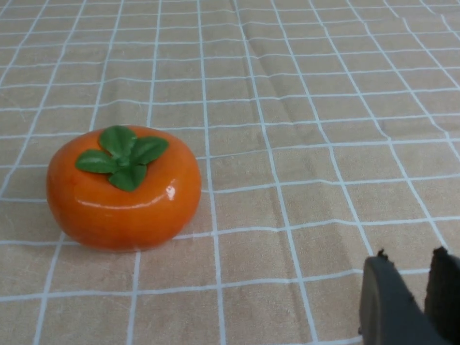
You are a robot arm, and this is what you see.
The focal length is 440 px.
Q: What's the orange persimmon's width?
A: approx. 0.085 metres
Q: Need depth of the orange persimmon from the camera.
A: approx. 0.239 metres
